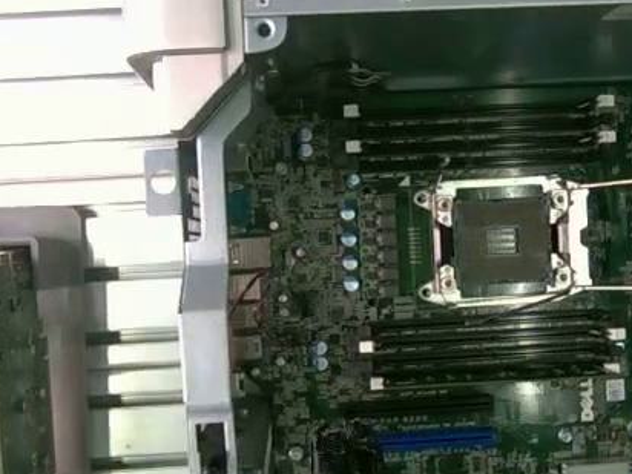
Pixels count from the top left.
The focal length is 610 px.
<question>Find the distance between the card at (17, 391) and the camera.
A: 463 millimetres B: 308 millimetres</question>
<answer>B</answer>
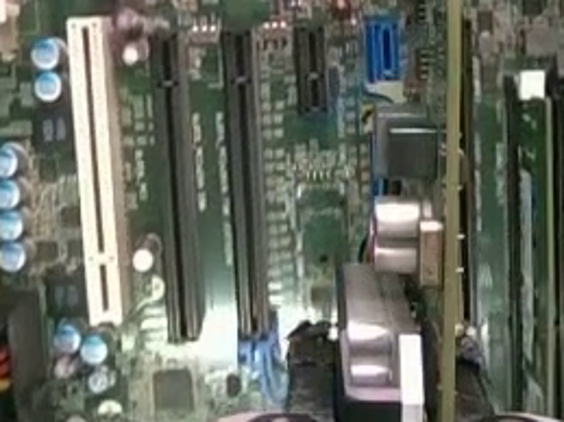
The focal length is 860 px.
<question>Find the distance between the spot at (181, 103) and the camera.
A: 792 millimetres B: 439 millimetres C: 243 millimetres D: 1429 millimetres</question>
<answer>C</answer>
